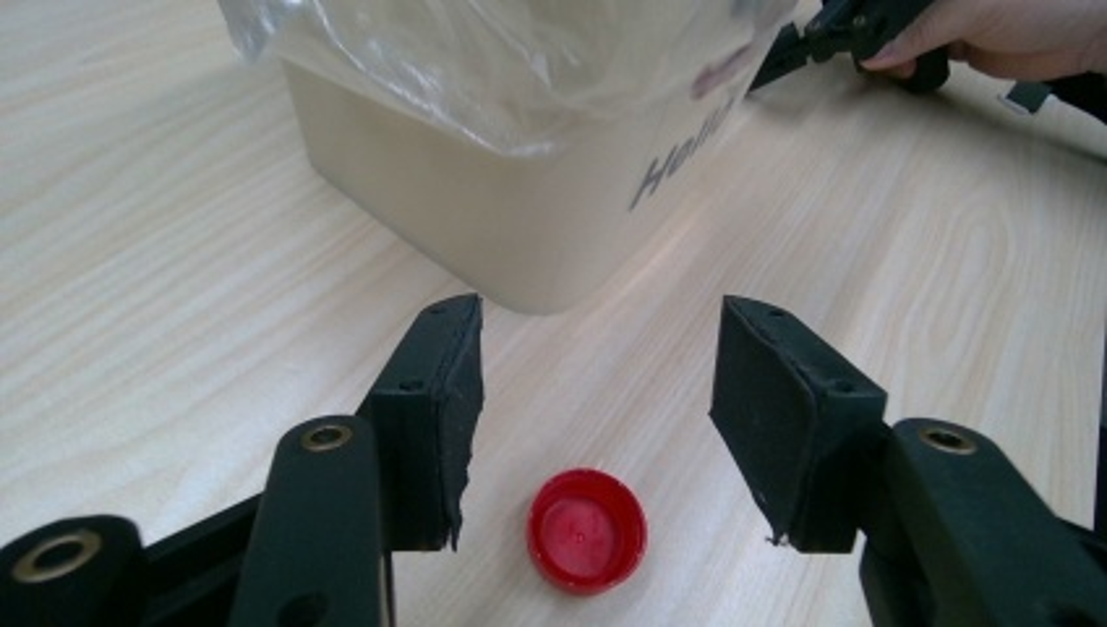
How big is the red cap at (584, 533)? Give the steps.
Physical span ≈ 3.3 cm
Edge pixels: (558, 587), (612, 479)
Span in the image = √((612 - 558)² + (587 - 479)²) = 121 px
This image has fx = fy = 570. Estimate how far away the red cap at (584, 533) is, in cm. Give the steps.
Depth = focal length × physical span / span in the image = 570 × 3.3 / 121 = 15.5 cm
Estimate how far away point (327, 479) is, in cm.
6.3
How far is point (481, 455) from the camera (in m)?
0.176
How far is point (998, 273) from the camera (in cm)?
26.7
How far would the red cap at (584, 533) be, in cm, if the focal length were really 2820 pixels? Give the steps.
Depth = focal length × physical span / span in the image = 2820 × 3.3 / 121 = 76.9 cm
